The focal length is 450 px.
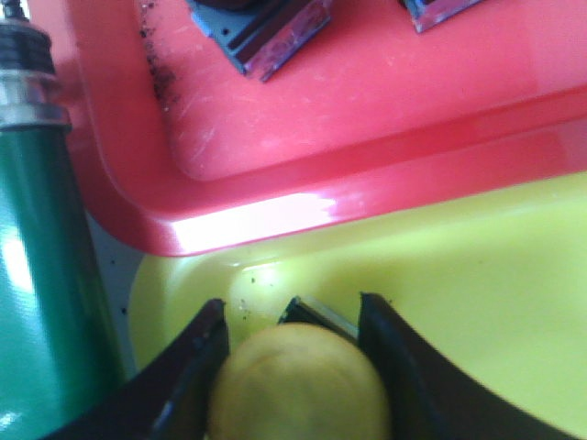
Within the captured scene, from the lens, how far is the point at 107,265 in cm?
15.0

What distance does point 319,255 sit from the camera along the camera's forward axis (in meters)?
0.165

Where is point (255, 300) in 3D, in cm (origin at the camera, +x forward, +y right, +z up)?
(17.1, -1.6, -3.4)

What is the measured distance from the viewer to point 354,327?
0.163m

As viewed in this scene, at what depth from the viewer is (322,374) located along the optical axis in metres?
0.090

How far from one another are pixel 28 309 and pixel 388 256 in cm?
11.1

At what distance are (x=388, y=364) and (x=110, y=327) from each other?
7.6 centimetres

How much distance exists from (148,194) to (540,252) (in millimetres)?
133

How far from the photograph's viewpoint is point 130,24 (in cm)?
16.8

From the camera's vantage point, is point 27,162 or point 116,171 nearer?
point 27,162

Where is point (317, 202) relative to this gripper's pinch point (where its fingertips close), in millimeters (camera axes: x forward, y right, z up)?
(16, 6, 34)

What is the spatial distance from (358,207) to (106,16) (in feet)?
0.362

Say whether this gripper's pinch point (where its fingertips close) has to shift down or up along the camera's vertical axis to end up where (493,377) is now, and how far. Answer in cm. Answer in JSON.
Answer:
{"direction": "down", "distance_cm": 2.6}

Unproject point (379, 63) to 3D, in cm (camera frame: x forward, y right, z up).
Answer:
(15.8, 2.9, 5.1)

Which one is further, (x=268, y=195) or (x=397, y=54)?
(x=397, y=54)

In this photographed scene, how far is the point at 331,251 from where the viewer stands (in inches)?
6.45

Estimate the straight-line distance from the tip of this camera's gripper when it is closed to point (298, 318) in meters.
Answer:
0.045

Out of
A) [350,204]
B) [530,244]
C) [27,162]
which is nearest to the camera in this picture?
[27,162]

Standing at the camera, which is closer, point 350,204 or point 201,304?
point 350,204

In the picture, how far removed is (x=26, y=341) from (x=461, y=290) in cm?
13.3

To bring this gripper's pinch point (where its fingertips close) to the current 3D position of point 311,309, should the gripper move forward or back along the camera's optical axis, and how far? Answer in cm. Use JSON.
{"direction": "forward", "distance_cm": 4.5}

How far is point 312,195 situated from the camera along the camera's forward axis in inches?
5.24

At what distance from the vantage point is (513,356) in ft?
0.513

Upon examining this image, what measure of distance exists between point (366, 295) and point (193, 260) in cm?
6.2

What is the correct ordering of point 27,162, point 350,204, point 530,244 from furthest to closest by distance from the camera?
point 530,244 → point 350,204 → point 27,162

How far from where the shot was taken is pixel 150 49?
0.564 feet

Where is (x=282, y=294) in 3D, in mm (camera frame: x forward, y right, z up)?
(169, -5, -32)
